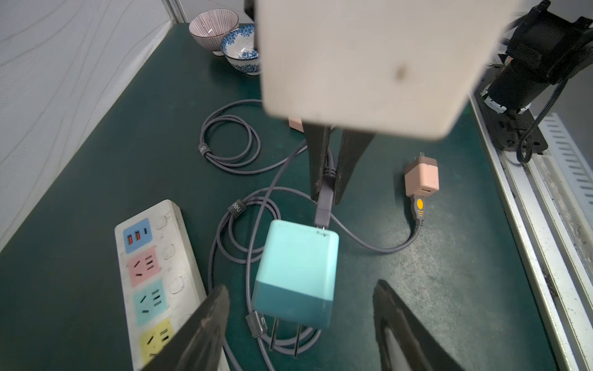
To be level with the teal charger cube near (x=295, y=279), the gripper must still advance 0.3 inches.
